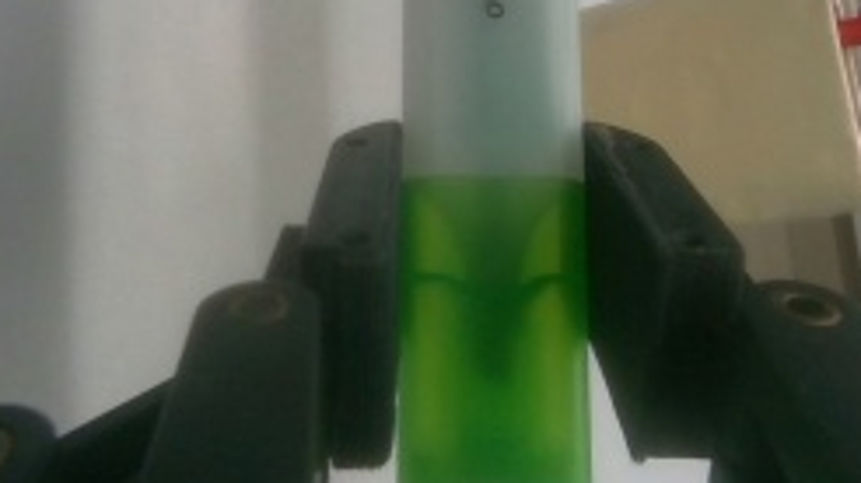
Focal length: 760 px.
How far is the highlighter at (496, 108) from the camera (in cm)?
8.3
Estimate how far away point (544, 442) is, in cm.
7.5
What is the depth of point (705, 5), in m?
0.242
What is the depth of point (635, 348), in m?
0.071
